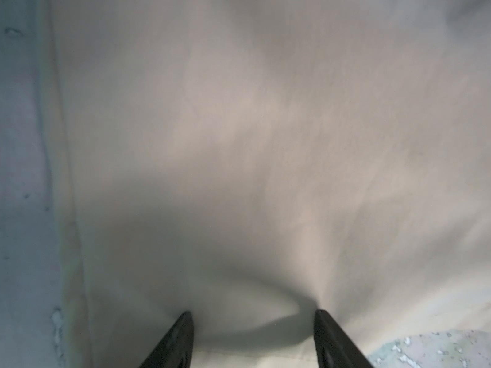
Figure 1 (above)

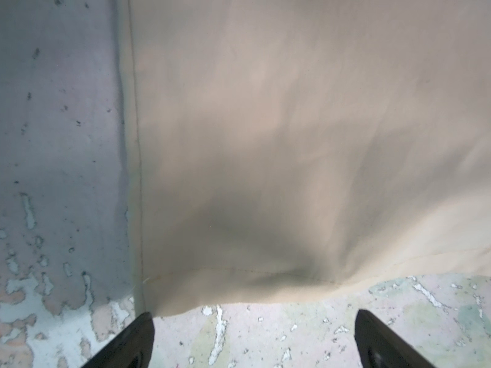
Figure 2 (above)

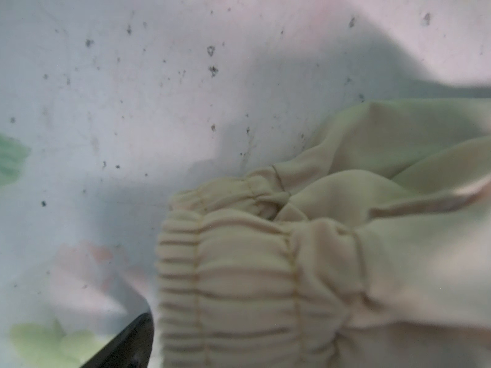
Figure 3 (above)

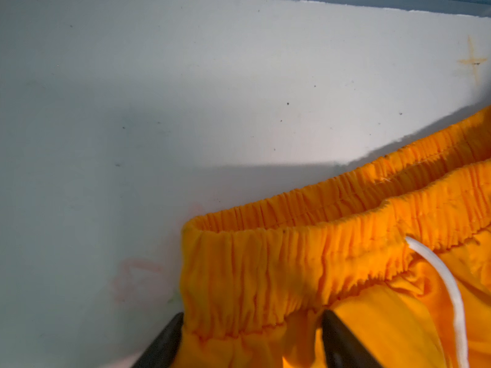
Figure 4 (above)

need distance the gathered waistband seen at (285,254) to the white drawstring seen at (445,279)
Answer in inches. 4 in
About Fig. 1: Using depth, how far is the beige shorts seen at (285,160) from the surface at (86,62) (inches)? 3 in
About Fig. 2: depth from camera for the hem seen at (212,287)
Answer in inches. 5 in
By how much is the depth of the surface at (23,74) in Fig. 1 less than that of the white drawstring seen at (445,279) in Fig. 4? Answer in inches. 1 in
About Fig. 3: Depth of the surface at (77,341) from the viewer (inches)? 4 in
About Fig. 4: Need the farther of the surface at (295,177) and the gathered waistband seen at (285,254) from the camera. the surface at (295,177)
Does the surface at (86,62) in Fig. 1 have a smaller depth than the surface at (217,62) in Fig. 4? yes
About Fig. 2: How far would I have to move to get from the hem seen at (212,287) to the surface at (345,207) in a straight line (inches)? 3 in
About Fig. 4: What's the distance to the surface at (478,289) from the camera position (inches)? 4 in
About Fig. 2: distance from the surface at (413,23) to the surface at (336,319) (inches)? 7 in
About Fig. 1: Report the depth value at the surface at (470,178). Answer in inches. 3 in
